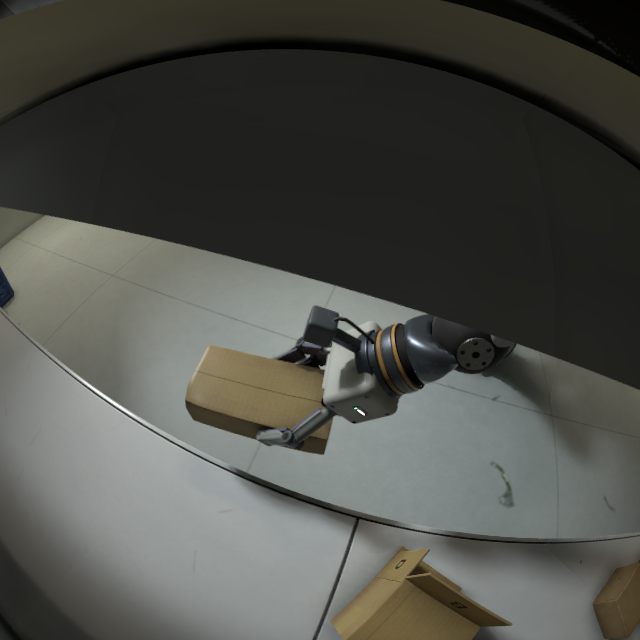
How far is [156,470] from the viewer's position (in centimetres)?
33.7

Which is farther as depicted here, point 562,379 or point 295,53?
point 562,379

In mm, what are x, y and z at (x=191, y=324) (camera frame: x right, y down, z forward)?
(-378, 13, 826)

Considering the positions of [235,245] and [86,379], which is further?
[86,379]

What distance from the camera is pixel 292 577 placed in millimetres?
267

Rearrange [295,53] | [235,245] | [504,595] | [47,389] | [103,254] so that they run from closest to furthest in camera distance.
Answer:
[295,53] < [235,245] < [504,595] < [47,389] < [103,254]

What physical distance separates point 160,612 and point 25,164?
444mm

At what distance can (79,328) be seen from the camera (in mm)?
755

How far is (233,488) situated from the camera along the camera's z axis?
1.119 ft

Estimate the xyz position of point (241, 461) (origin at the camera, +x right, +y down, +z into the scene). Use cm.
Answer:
(-16.8, 30.2, 57.7)

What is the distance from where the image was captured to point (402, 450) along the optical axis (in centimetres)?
62.9

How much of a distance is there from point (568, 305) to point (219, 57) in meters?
0.072

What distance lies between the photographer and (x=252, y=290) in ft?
3.130

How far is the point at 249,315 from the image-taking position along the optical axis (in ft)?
2.873

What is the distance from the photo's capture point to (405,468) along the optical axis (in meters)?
0.598

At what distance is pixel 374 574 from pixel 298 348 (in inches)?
12.21

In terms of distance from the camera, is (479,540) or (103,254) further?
(103,254)

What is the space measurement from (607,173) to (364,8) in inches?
1.57

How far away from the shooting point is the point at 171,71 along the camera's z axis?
0.113ft

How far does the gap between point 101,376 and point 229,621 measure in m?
0.693

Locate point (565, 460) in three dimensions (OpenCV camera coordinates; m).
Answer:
(0.716, 0.410, 0.598)

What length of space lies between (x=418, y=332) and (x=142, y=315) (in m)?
0.872

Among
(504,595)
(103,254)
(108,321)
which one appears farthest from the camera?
(103,254)
